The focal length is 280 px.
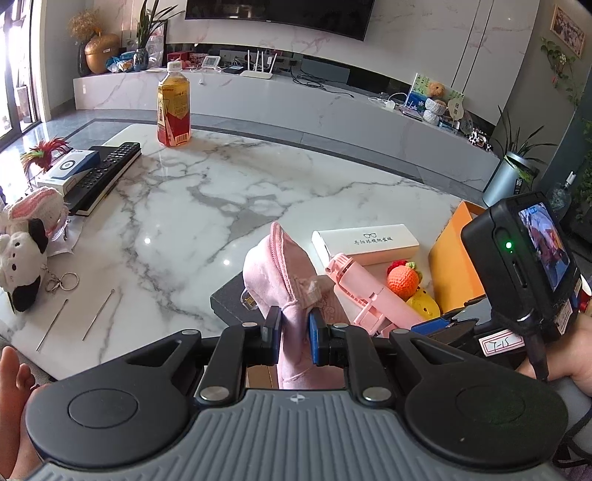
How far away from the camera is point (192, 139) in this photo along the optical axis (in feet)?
1.82

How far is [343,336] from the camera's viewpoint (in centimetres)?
9.9

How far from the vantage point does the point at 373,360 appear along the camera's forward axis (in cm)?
7.5

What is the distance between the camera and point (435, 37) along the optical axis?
1.26 metres

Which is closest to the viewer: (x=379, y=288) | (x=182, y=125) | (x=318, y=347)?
(x=318, y=347)

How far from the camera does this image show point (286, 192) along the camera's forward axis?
0.47 meters

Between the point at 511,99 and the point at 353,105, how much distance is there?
4.307 ft

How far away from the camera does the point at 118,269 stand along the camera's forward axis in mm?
295

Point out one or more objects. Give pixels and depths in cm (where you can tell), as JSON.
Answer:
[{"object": "tea bottle", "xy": [174, 107], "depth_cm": 46.0}, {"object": "marble table", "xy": [222, 192], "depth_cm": 43.8}, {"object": "keyring", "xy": [61, 282]}, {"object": "small pink backpack pouch", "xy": [285, 281], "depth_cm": 14.6}]

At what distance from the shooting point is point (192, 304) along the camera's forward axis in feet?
0.95

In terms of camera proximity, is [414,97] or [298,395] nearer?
[298,395]

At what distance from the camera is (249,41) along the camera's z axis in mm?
1495

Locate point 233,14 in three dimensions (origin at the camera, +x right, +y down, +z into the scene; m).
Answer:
(-0.414, -1.514, 1.300)

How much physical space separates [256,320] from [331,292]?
0.403 ft

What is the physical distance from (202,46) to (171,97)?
5.440 ft

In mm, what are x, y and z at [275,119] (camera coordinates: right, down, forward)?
(-134, -818, 1656)

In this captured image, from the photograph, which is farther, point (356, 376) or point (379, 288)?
point (379, 288)

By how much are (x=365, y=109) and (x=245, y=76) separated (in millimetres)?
780
